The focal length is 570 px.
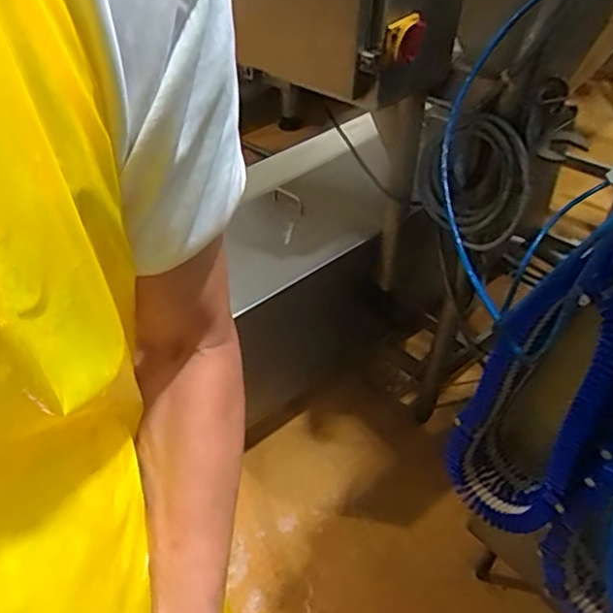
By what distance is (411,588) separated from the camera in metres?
1.270

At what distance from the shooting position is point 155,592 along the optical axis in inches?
14.69

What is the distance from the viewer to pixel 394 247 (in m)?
1.336

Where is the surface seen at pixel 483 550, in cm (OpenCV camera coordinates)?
(39.3, 55.4, 131.2)

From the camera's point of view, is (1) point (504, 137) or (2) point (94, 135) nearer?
(2) point (94, 135)

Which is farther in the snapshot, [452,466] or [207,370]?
[452,466]

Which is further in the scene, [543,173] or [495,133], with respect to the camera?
[543,173]

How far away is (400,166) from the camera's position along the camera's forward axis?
4.086 feet

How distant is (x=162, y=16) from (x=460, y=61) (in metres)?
1.056

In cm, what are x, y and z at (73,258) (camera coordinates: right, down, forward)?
(-8.5, -1.7, 20.0)

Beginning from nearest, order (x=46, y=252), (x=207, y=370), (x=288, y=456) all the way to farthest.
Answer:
(x=46, y=252), (x=207, y=370), (x=288, y=456)

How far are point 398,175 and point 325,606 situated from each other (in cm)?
94.7

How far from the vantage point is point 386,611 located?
1.232 meters

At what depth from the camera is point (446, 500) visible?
141.3 cm

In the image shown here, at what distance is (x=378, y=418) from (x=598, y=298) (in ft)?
3.466

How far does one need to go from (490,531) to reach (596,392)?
47.5cm

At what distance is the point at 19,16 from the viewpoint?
0.528 ft

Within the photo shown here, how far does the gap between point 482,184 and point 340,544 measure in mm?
858

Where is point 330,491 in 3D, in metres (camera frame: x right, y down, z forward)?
(0.059, 0.492, 1.496)

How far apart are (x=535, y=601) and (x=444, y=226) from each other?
81.6 centimetres

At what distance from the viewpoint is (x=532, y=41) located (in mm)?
1010

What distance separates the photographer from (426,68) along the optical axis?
3.962ft

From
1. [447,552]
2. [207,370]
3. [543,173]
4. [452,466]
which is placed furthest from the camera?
[543,173]
